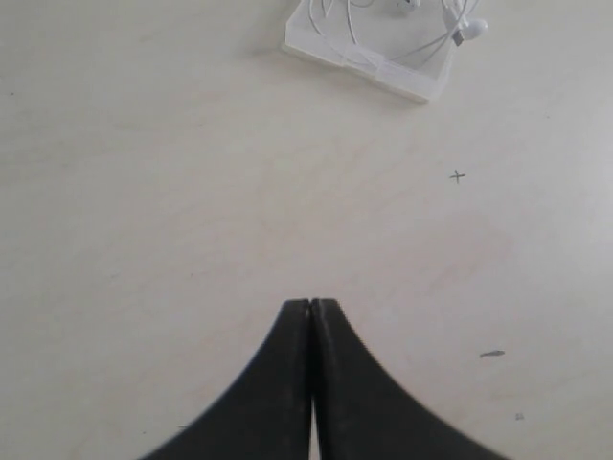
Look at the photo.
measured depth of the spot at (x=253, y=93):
307 millimeters
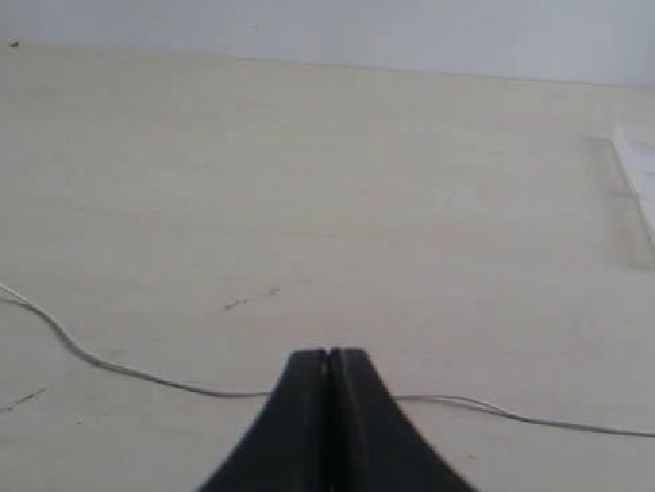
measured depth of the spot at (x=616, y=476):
314 millimeters
